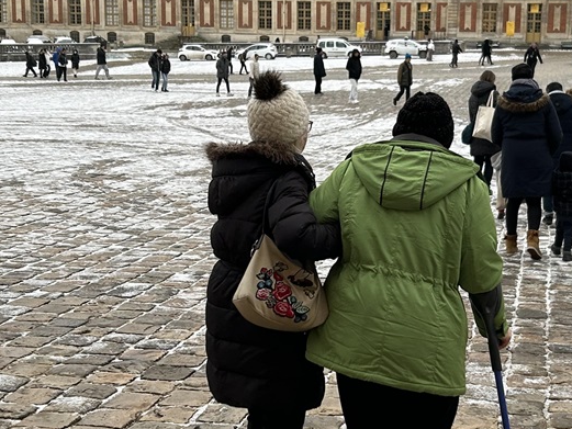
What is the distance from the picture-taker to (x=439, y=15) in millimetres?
68636

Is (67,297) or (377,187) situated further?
(67,297)

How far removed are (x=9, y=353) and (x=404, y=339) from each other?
3.53 metres

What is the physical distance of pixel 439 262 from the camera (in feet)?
10.5

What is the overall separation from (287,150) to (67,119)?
63.1 ft

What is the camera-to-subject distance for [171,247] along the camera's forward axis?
9.19 m

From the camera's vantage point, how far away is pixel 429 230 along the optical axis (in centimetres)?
318

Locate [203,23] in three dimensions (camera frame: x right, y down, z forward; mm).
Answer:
(-5613, -13116, 72426)

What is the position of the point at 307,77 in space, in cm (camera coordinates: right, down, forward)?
(80, -491, 3742)

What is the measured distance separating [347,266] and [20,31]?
73.8 meters

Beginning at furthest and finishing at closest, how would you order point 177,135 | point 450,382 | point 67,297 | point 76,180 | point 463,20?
point 463,20, point 177,135, point 76,180, point 67,297, point 450,382

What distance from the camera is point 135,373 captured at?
574cm

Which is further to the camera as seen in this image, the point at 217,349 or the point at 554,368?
the point at 554,368

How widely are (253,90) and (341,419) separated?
205cm

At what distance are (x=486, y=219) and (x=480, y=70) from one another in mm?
38245

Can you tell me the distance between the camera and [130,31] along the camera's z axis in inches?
2870

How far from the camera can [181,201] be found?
1168cm

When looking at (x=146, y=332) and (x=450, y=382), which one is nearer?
(x=450, y=382)

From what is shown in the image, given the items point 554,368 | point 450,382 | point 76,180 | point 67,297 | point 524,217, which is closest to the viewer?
point 450,382

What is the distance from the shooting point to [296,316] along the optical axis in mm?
3248

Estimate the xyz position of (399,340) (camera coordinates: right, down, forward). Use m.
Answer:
(0.35, 0.39, 3.17)

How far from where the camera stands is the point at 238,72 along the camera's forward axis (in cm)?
3993

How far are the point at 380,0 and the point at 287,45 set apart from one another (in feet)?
57.6
